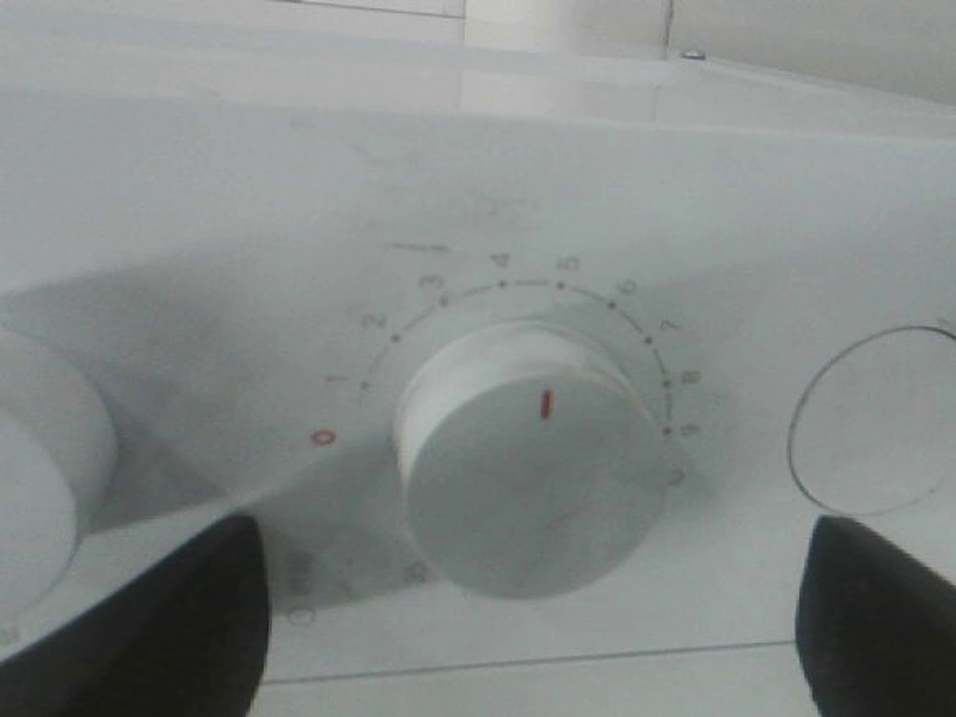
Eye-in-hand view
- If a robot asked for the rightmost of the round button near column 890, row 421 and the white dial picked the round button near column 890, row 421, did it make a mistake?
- no
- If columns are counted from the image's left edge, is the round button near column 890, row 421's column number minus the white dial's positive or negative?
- positive
